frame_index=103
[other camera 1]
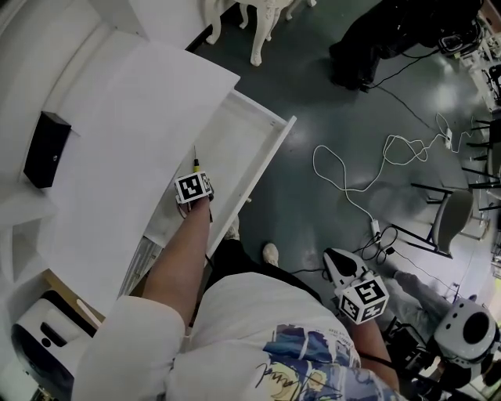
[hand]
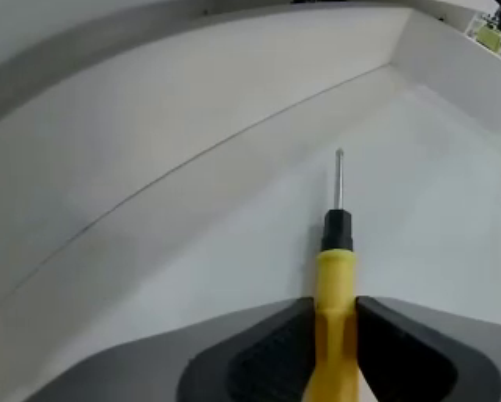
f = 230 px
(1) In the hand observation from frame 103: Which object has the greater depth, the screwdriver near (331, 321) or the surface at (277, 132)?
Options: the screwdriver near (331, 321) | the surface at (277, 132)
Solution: the surface at (277, 132)
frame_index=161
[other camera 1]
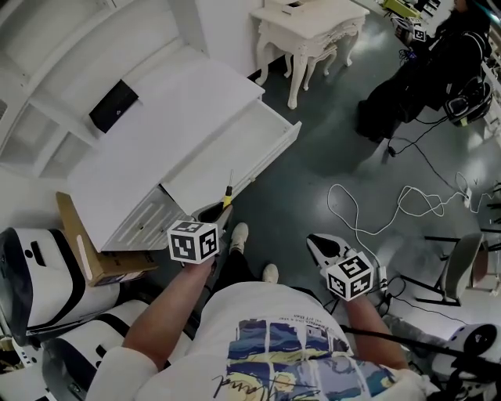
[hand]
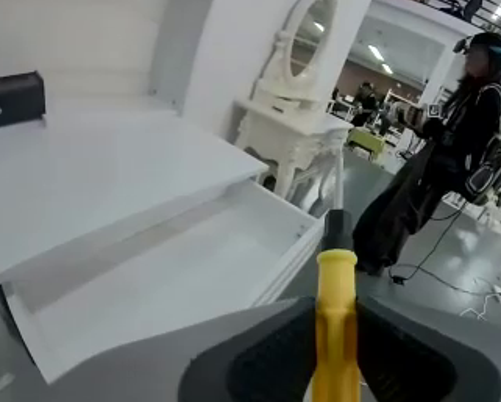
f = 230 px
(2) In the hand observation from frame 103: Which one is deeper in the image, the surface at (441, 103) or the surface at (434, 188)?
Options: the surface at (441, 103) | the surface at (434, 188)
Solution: the surface at (441, 103)
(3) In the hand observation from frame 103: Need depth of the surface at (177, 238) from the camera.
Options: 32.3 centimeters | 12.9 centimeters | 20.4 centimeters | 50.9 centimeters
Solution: 12.9 centimeters
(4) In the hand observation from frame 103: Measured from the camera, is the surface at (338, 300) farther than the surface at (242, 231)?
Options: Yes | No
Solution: No
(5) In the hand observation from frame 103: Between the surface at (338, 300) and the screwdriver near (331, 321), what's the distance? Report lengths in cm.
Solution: 1.0 centimeters
